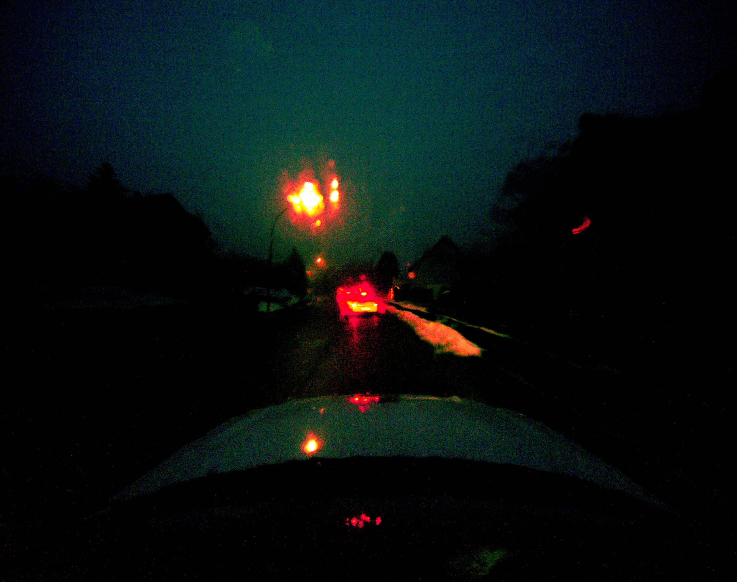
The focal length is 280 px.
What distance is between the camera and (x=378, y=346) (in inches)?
290

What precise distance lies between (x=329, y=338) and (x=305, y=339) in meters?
0.80

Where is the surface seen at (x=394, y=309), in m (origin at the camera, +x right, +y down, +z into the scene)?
(1.47, 1.39, 19.39)

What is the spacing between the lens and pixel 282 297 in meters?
28.9

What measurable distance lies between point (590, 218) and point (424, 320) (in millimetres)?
8502

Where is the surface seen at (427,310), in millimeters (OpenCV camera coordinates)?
(3537, 1385, 18136)

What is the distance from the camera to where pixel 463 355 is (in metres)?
6.50

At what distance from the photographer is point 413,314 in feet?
46.0

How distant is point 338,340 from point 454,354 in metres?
3.60

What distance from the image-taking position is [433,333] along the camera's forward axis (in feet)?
28.0

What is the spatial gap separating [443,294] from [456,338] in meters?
8.13

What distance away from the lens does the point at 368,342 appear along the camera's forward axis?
316 inches

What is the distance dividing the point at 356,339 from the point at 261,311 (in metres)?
11.4

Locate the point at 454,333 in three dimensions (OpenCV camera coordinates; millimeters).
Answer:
(2174, 1177, 7433)

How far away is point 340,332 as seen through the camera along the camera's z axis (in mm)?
10124

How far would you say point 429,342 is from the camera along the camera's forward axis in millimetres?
8018

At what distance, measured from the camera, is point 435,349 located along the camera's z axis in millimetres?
7134
